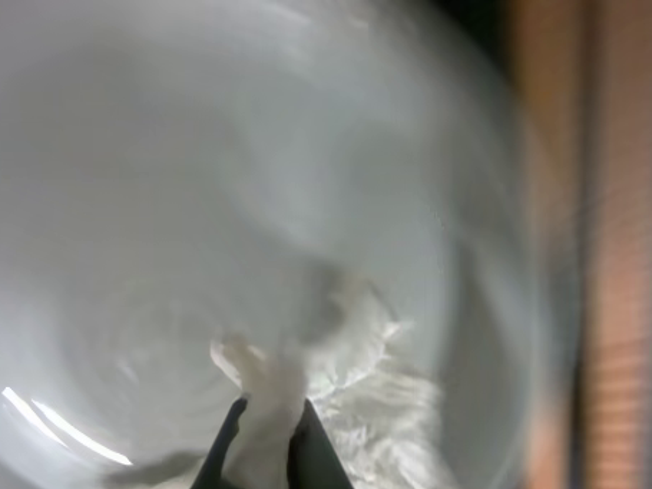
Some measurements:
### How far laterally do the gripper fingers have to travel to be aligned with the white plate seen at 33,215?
6.2 cm to the left

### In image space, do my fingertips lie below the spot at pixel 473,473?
no

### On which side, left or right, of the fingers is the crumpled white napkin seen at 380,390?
right

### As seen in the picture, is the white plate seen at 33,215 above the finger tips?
yes

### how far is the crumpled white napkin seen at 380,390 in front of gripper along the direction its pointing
3.1 cm

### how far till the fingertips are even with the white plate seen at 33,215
4.2 cm

